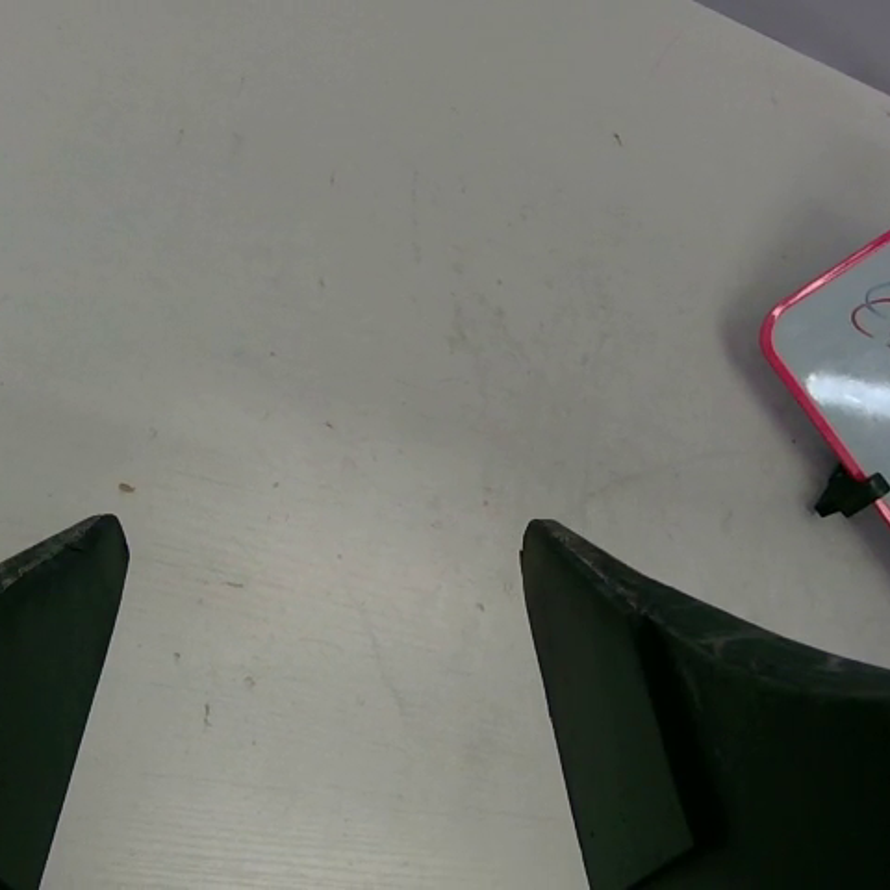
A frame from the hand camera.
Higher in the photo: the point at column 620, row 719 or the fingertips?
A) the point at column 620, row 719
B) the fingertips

B)

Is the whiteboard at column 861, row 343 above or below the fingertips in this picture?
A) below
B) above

B)

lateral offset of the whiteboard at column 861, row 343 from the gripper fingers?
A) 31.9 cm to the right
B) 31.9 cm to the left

A)

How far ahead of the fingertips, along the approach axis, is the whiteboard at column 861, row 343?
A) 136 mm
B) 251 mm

B)

